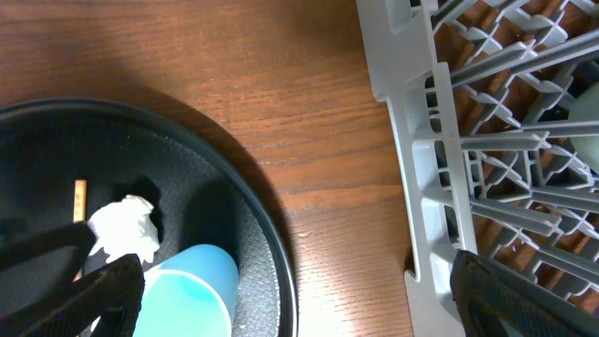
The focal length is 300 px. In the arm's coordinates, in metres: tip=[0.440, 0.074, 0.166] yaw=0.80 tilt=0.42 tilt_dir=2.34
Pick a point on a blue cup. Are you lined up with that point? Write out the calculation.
Blue cup: at (190, 293)
Going straight down, the gripper lands at: (294, 204)
Error right in the picture ≈ -0.090 m
Error up in the picture ≈ -0.078 m
Picture right, in the arm's axes = (cos(yaw), sin(yaw)) = (cos(0.80), sin(0.80)) = (0.697, 0.717)
Picture up, in the arm's axes = (-sin(yaw), cos(yaw)) = (-0.717, 0.697)
Move = error right × picture right + error up × picture up = -0.090 × (0.697, 0.717) + (-0.078) × (-0.717, 0.697) = (-0.007, -0.119) m
New position = tip + move = (0.440, 0.074) + (-0.007, -0.119) = (0.433, -0.045) m
Length of the move = √((-0.007)² + (-0.119)²) = 0.119 m
Lined up (within 0.02 m)? 0.119 ≥ 0.02, so no
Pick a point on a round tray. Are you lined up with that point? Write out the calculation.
Round tray: at (103, 141)
Going straight down, the gripper lands at: (294, 204)
Error right in the picture ≈ -0.166 m
Error up in the picture ≈ 0.053 m
Picture right, in the arm's axes = (cos(yaw), sin(yaw)) = (cos(0.80), sin(0.80)) = (0.697, 0.717)
Picture up, in the arm's axes = (-sin(yaw), cos(yaw)) = (-0.717, 0.697)
Move = error right × picture right + error up × picture up = -0.166 × (0.697, 0.717) + 0.053 × (-0.717, 0.697) = (-0.154, -0.082) m
New position = tip + move = (0.440, 0.074) + (-0.154, -0.082) = (0.286, -0.008) m
Length of the move = √((-0.154)² + (-0.082)²) = 0.174 m
Lined up (within 0.02 m)? 0.174 ≥ 0.02, so no
